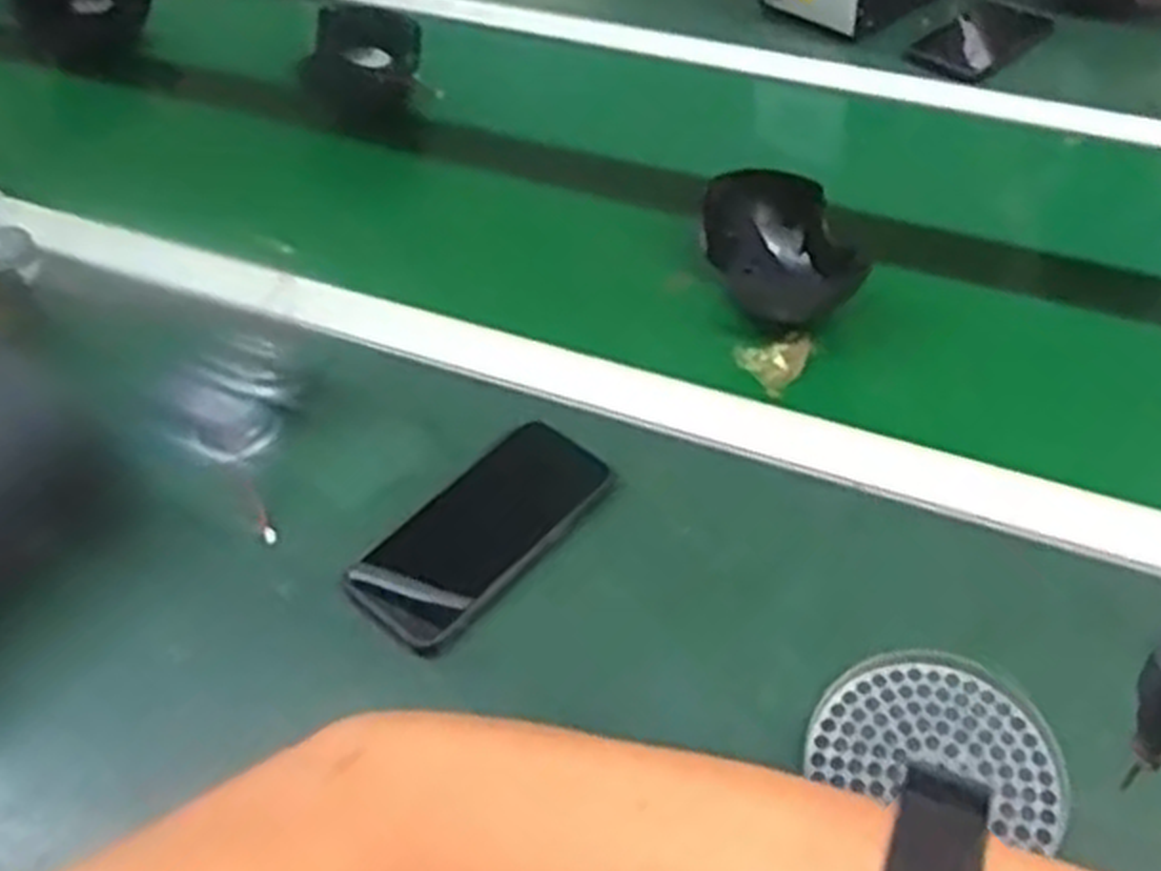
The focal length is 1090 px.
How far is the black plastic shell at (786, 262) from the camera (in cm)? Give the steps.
Edges: (714, 176), (815, 330)
True span across the line of sight ≈ 12.7 cm
Span in the image = √((815 − 714)² + (330 − 176)²) = 184 px
Distance = focal length × true span / span in the image = 1090 × 12.7 / 184 = 75.2 cm
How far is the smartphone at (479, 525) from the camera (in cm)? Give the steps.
Edges: (379, 625), (574, 441)
True span across the line of sight ≈ 14.7 cm
Span in the image = √((574 − 379)² + (625 − 441)²) = 268 px
Distance = focal length × true span / span in the image = 1090 × 14.7 / 268 = 59.8 cm
